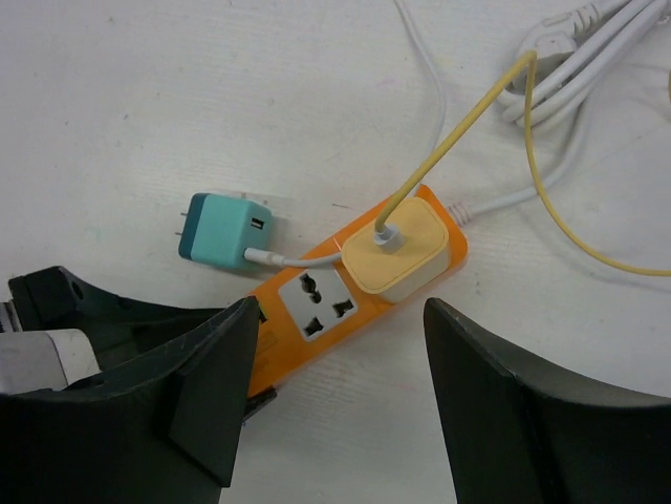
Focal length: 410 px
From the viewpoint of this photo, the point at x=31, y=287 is 147 millimetres away.
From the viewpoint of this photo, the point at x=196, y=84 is 273 millimetres away.
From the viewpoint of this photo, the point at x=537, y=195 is 244 millimetres away.
